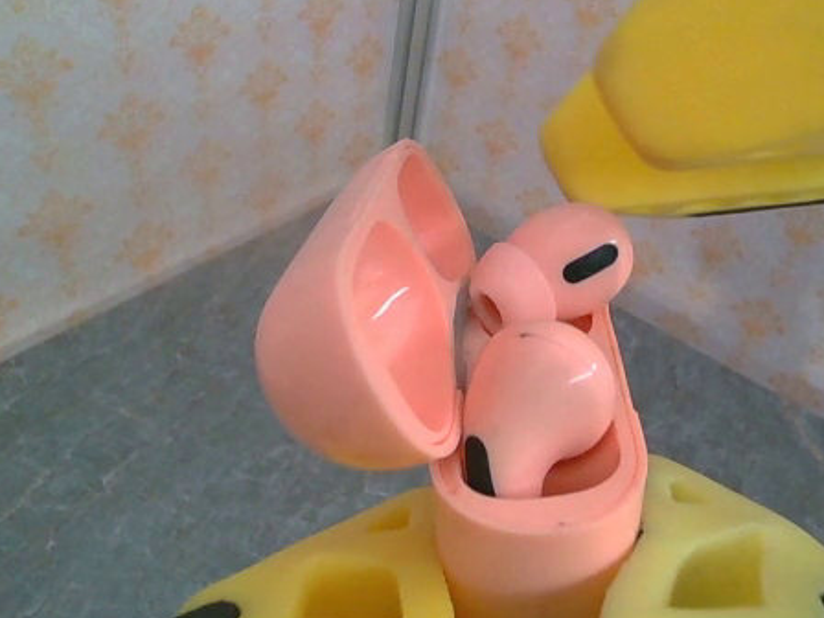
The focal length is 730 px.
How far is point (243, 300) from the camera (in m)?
0.69
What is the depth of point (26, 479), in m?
0.50
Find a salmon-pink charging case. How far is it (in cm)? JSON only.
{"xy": [355, 344], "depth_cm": 5.6}
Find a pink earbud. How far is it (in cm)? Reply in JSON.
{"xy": [539, 400], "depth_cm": 6.7}
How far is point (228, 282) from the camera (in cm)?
70.2
